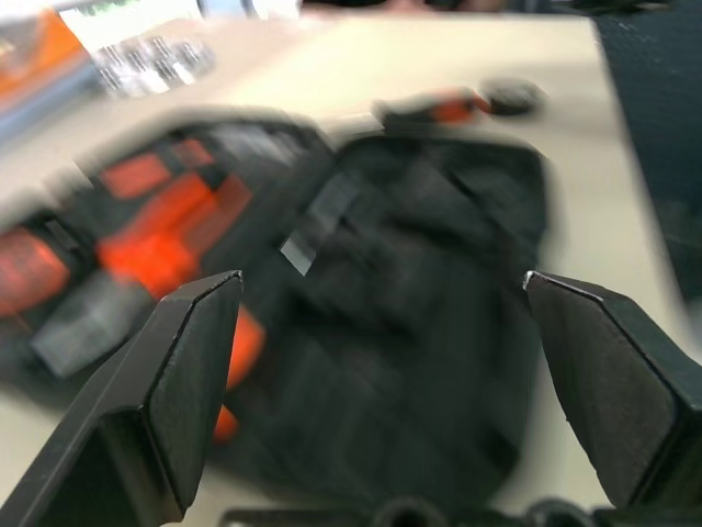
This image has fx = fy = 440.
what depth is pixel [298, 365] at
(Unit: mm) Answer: 170
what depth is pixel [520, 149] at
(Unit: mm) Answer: 276
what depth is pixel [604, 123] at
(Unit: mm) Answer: 359
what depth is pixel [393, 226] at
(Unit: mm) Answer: 237
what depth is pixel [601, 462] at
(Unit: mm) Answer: 74
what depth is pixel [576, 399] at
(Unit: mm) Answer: 82
